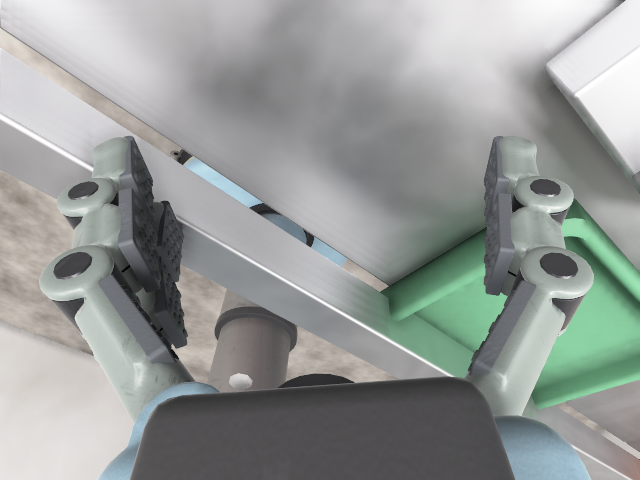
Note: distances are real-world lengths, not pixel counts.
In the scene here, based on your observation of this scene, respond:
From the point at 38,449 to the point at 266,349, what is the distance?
5.342 ft

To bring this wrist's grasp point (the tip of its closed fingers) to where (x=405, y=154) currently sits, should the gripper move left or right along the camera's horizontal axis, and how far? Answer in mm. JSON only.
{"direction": "right", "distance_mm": 37}

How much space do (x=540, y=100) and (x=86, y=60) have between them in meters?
0.176

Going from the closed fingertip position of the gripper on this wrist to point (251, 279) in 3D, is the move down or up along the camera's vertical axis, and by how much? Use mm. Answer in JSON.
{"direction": "down", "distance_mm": 41}

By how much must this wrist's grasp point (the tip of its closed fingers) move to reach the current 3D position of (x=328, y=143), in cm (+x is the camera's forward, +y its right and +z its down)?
(3.0, 0.4, -1.8)

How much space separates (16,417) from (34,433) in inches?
3.98

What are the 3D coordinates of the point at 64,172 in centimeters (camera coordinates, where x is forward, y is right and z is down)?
(14.2, -9.0, -2.4)

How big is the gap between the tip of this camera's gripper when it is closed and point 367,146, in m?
0.040

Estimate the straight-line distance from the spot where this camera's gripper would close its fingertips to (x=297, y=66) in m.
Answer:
0.044

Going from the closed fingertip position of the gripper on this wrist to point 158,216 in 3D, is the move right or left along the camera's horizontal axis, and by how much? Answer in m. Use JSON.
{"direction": "left", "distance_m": 0.057}

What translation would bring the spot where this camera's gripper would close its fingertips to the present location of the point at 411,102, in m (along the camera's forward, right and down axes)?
(0.015, 0.036, -0.031)

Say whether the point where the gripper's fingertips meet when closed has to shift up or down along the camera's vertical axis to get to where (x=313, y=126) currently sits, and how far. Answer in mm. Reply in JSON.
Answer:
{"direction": "up", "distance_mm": 24}

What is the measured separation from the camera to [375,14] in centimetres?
13.8

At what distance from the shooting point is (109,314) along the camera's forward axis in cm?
7.7

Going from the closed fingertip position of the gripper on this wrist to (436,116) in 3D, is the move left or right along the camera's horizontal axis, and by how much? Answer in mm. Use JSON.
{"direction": "right", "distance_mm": 47}

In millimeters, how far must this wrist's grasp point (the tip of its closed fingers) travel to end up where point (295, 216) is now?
62

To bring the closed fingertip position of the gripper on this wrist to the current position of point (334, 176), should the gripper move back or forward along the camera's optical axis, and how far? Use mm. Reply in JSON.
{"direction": "forward", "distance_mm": 41}

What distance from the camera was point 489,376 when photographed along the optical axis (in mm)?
77

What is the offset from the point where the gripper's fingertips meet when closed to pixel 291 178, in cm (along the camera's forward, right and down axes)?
(4.3, -1.4, -0.5)

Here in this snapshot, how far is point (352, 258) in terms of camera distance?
223mm
